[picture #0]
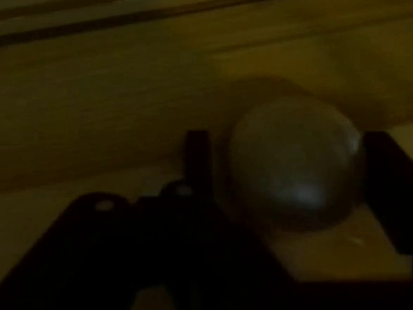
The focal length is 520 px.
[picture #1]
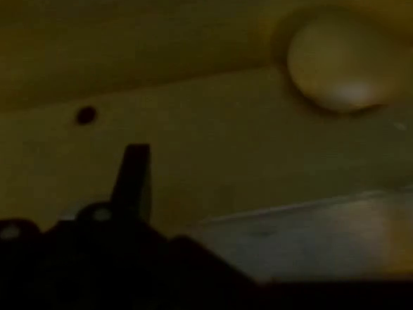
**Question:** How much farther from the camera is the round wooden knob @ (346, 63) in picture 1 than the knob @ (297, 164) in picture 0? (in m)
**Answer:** 0.042

